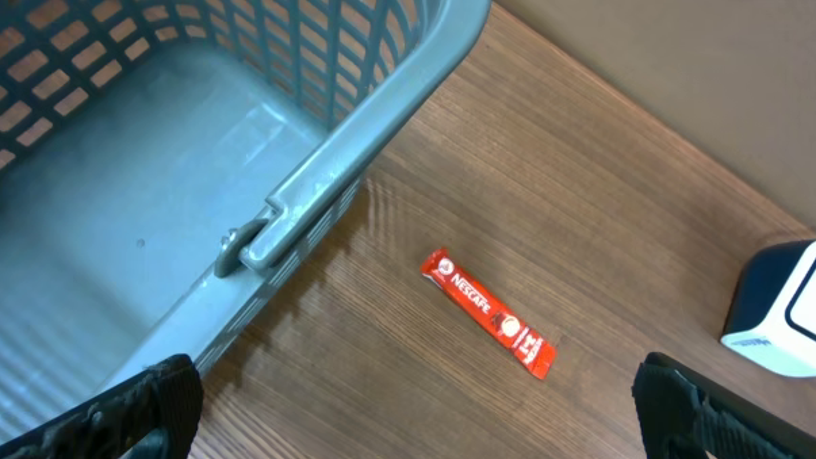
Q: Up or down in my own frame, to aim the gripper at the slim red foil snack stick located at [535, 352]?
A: In the gripper's own frame, pointing straight at the slim red foil snack stick located at [535, 352] requires the gripper to move down.
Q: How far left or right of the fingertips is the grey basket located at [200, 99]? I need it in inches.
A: The sideways correction needed to align the end effector with the grey basket is 8.0 inches left.
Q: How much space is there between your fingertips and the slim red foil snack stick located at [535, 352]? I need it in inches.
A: The slim red foil snack stick lies roughly 13.9 inches from the fingertips.
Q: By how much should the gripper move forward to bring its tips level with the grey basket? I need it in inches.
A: In the gripper's forward direction, the gap from the tips to the grey basket measures 13.5 inches.
